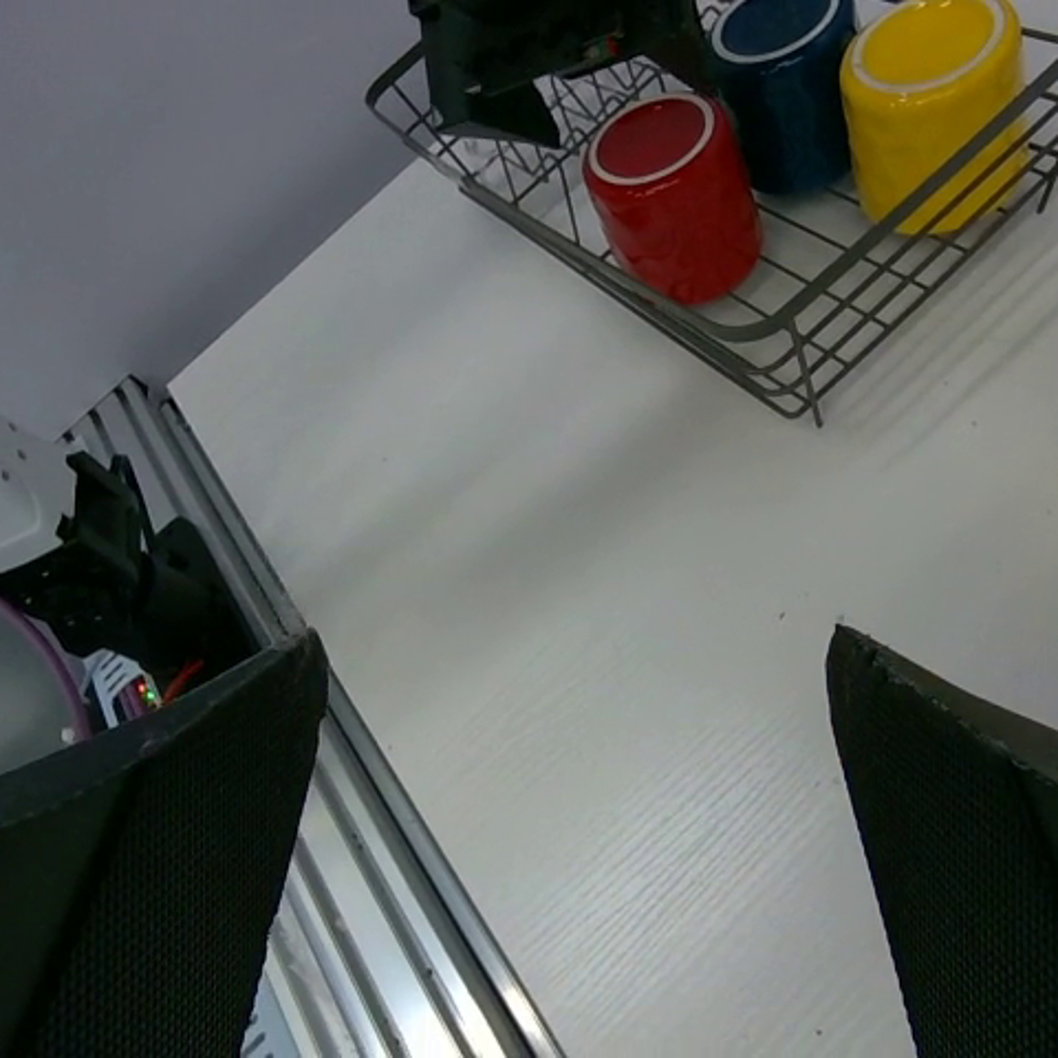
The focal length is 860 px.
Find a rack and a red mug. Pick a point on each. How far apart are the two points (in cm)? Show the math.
Rack: at (840, 265), depth ~ 36.9 cm
Red mug: at (664, 166), depth ~ 44.2 cm
Difference across the image ~ 10.1 cm
Depth difference = 44.2 - 36.9 = 7.3 cm
Straight-line distance = sqrt(difference across the image**2 + depth difference**2) = sqrt(10.1**2 + 7.3**2) = 12.5 cm
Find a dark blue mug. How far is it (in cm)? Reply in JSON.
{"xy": [776, 49], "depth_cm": 45.1}
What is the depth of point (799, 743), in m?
0.390
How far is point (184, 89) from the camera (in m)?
0.668
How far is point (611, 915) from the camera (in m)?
0.388
